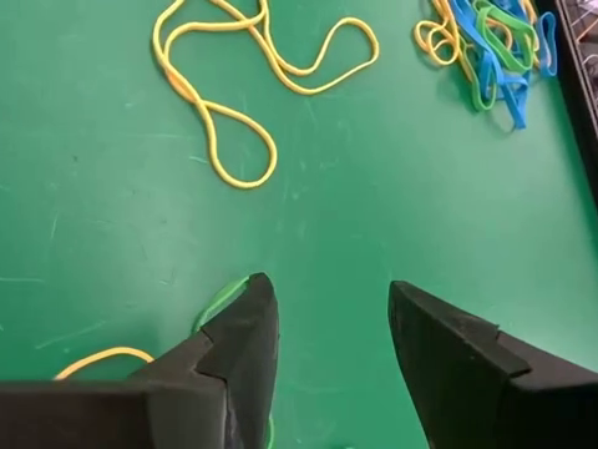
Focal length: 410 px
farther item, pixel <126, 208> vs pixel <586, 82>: pixel <586, 82>
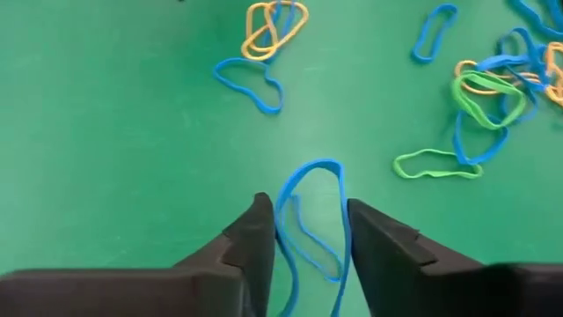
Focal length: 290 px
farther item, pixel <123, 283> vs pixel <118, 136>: pixel <118, 136>
